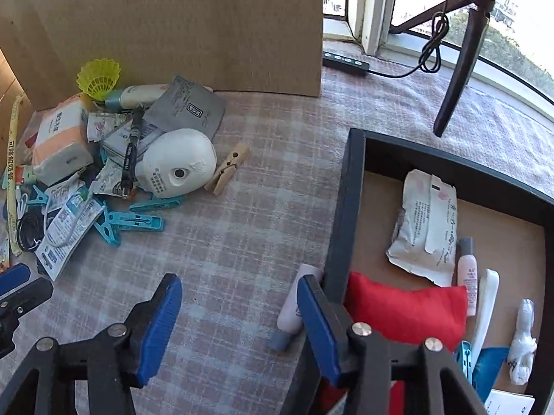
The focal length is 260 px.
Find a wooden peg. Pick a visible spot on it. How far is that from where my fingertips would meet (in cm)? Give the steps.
Where the fingertips would meet: pixel (240, 284), depth ~ 12.9 cm
Wooden peg: pixel (227, 175), depth ~ 23.3 cm
Forward = object depth - fingertip depth = 23.3 - 12.9 = 10.4 cm
Right of the fingertips ~ -1.0 cm
Down from the fingertips ~ -7.0 cm
Distance = sqrt(forward**2 + right**2 + down**2) = sqrt(10.4**2 + (-1.0)**2 + (-7.0)**2) = 12.6 cm
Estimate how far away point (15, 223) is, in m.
0.261
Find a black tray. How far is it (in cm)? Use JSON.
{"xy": [348, 204], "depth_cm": 16.3}
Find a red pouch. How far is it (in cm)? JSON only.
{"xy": [403, 311], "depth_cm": 13.3}
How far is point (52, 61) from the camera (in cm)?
27.3
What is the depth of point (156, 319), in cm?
8.4
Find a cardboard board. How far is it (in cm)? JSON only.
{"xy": [153, 5], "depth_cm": 19.7}
